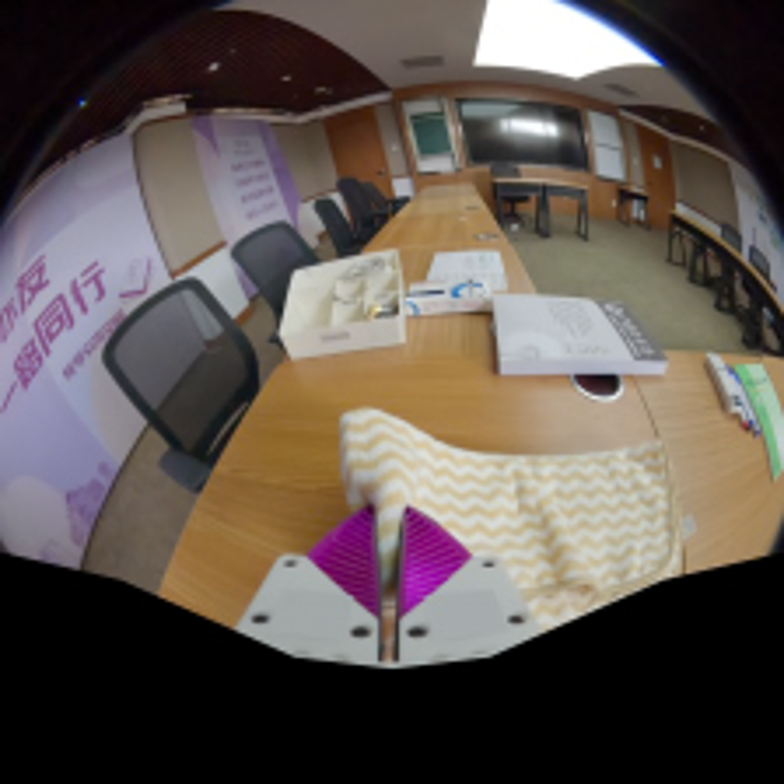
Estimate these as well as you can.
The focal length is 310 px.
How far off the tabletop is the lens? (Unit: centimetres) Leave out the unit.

27.9

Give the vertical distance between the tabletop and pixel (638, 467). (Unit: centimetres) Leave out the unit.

2.0

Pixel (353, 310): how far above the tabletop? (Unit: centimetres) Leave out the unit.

5.4

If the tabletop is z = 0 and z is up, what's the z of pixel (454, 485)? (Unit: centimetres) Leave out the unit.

3.6

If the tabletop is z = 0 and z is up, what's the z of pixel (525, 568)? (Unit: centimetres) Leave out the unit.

2.3

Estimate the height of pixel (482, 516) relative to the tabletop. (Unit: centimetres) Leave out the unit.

2.7

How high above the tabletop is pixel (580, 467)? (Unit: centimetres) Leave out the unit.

2.1

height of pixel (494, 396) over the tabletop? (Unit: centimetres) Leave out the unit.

0.0

